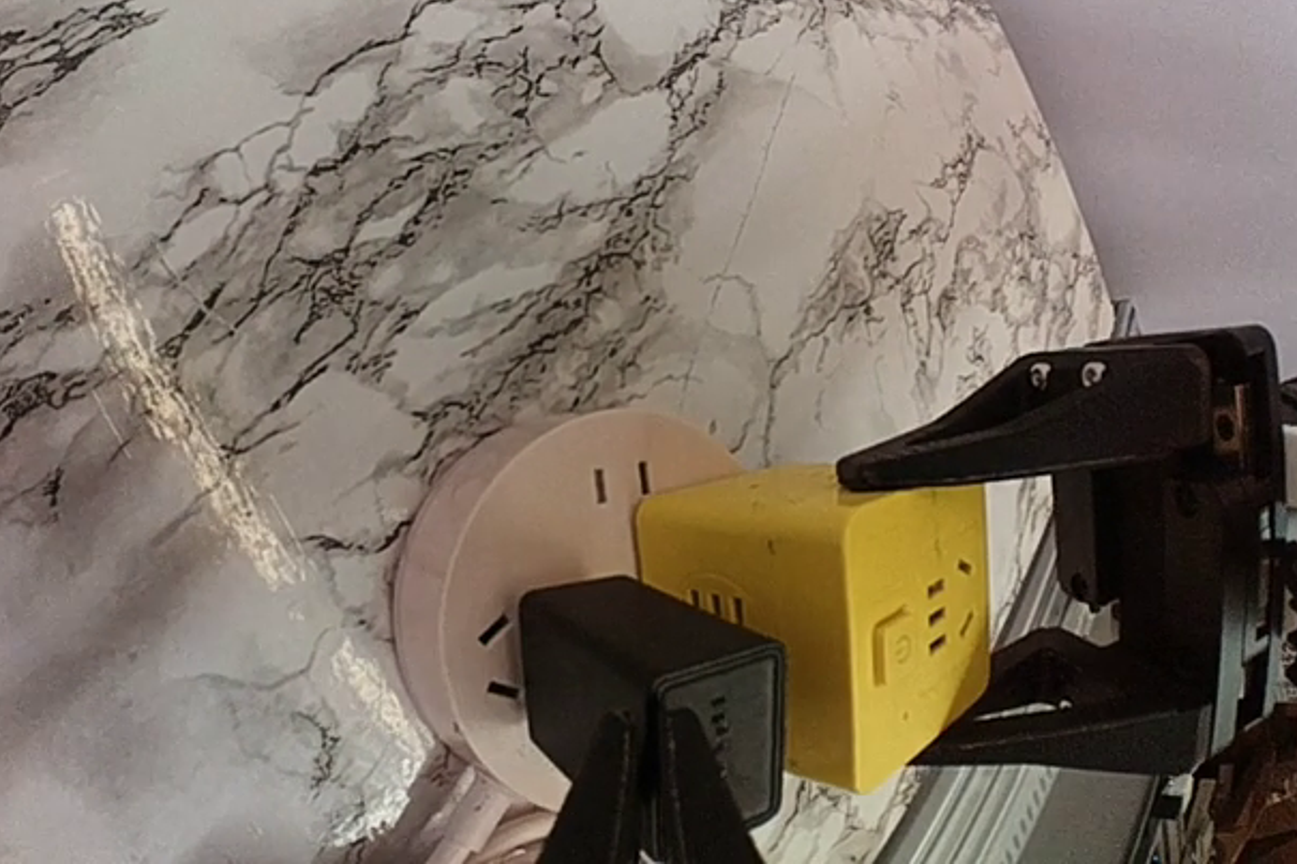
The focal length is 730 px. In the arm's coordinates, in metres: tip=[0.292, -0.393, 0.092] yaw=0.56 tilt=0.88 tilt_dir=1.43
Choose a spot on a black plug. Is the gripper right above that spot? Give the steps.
Black plug: at (618, 648)
Spot straight below the gripper: (535, 694)
Offset right in the picture ≈ 0.003 m
Offset up in the picture ≈ 0.012 m
Picture right, in the arm's axes = (cos(yaw), sin(yaw)) = (cos(0.56), sin(0.56)) = (0.847, 0.531)
Picture up, in the arm's axes = (-sin(yaw), cos(yaw)) = (-0.531, 0.847)
Move = offset right × picture right + offset up × picture up = 0.003 × (0.847, 0.531) + 0.012 × (-0.531, 0.847) = (-0.004, 0.012) m
Target = tip + move = (0.292, -0.393) + (-0.004, 0.012) = (0.288, -0.381) m
Length of the move = √((-0.004)² + 0.012²) = 0.013 m
Lined up (within 0.02 m)? 0.013 < 0.02, so yes
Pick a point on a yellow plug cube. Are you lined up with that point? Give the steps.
Yellow plug cube: at (867, 584)
Spot straight below the gripper: (535, 694)
Offset right in the picture ≈ 0.046 m
Offset up in the picture ≈ 0.019 m
Picture right, in the arm's axes = (cos(yaw), sin(yaw)) = (cos(0.56), sin(0.56)) = (0.847, 0.531)
Picture up, in the arm's axes = (-sin(yaw), cos(yaw)) = (-0.531, 0.847)
Move = offset right × picture right + offset up × picture up = 0.046 × (0.847, 0.531) + 0.019 × (-0.531, 0.847) = (0.029, 0.041) m
Target = tip + move = (0.292, -0.393) + (0.029, 0.041) = (0.321, -0.352) m
Length of the move = √(0.029² + 0.041²) = 0.050 m
Lined up (within 0.02 m)? 0.050 ≥ 0.02, so no
